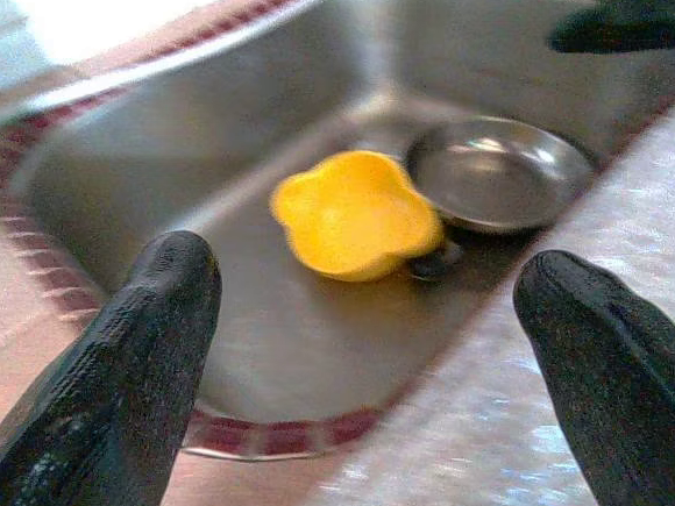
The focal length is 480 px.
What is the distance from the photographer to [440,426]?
0.120m

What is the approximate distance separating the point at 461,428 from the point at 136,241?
1.095ft

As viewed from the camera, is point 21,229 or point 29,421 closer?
point 29,421

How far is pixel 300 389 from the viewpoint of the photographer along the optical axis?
0.322 metres

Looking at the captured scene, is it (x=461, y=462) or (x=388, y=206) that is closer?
(x=461, y=462)

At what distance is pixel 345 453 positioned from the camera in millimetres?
127

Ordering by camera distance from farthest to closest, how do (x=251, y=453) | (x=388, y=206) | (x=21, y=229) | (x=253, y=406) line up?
(x=388, y=206) → (x=253, y=406) → (x=21, y=229) → (x=251, y=453)

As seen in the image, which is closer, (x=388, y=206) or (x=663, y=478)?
(x=663, y=478)

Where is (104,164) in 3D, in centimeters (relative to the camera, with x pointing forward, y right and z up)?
(35.0, -17.4, 6.6)

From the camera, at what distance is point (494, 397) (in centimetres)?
12.2

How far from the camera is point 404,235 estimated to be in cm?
34.9

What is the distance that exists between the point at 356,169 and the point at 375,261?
0.255 ft

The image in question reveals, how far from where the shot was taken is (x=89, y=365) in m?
0.062

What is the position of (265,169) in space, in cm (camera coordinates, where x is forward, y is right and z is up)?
(46.1, -7.0, 8.2)

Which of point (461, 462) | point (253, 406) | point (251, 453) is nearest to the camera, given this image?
point (461, 462)

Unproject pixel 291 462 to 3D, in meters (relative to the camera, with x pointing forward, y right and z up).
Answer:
(0.134, -0.013, -0.059)

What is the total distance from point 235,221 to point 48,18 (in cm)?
21.4

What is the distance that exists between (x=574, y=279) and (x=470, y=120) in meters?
0.411

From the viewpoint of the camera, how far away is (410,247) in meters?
0.345

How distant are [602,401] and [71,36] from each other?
44.2 cm

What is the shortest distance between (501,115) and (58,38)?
1.284 ft

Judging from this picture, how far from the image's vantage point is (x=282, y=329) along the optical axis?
1.158 feet

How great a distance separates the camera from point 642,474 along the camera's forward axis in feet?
0.213
